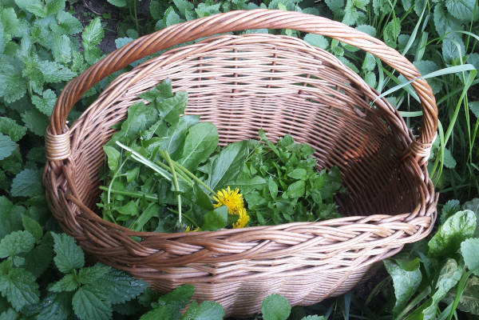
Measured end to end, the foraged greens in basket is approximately 25.3 cm.
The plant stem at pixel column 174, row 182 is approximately 0.4 cm in width.
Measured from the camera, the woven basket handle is 65.2 cm away.
